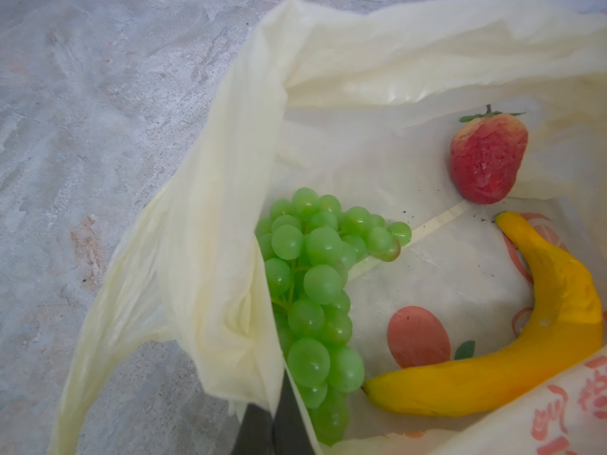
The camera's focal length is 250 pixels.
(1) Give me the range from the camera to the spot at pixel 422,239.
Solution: The camera is 221 millimeters from the spot at pixel 422,239.
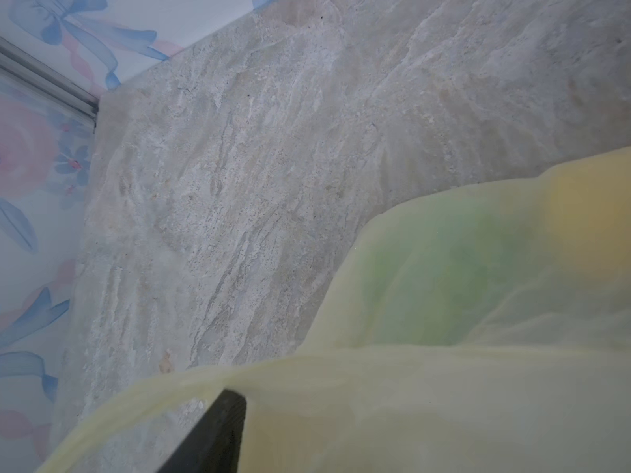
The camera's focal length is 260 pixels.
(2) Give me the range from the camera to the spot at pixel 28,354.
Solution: The camera is 380 millimeters from the spot at pixel 28,354.
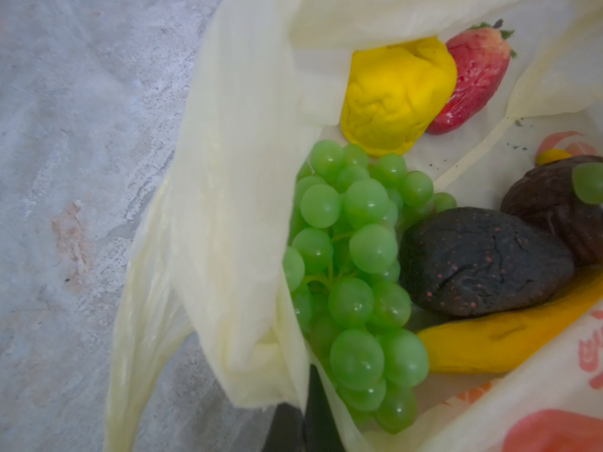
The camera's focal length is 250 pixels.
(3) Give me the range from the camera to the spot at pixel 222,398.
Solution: The camera is 133 millimeters from the spot at pixel 222,398.
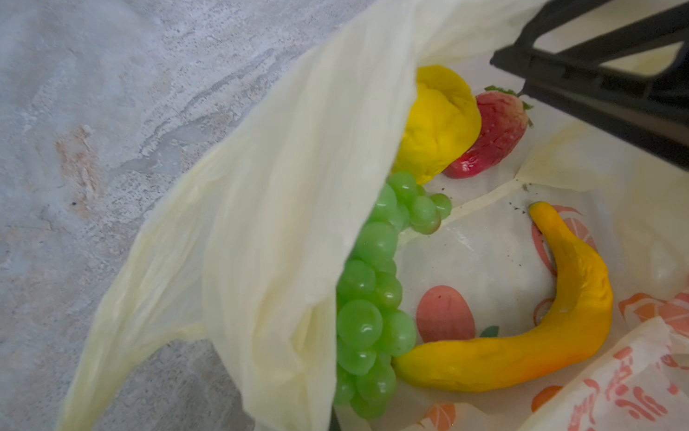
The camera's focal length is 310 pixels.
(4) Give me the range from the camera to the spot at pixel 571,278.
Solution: The camera is 229 millimeters from the spot at pixel 571,278.
